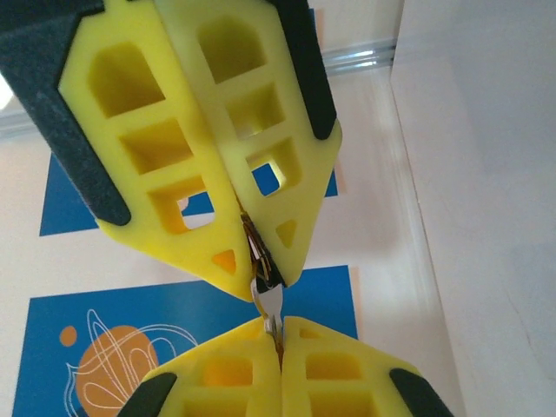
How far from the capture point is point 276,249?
8.1 cm

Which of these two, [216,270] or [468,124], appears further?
[468,124]

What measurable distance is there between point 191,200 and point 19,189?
421 mm

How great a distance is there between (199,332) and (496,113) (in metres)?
0.523

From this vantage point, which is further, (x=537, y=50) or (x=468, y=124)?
(x=468, y=124)

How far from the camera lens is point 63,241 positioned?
0.691m

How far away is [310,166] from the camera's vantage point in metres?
0.083

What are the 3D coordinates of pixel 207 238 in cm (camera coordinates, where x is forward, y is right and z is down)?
(7.9, -1.6, 0.7)

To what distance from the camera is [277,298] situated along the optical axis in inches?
3.18

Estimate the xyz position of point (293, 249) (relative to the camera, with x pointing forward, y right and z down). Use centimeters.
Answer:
(8.1, 0.3, 1.0)

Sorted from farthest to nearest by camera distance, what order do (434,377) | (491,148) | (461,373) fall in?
(434,377) → (461,373) → (491,148)

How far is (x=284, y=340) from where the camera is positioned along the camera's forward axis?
77mm

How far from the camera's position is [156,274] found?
2.047 ft

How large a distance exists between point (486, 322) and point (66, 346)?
675 millimetres

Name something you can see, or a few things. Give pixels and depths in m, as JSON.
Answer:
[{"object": "key", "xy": [270, 300], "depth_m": 0.080}]

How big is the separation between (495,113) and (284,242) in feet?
0.904

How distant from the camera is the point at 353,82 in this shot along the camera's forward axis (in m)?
0.673

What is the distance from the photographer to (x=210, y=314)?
1.918 feet
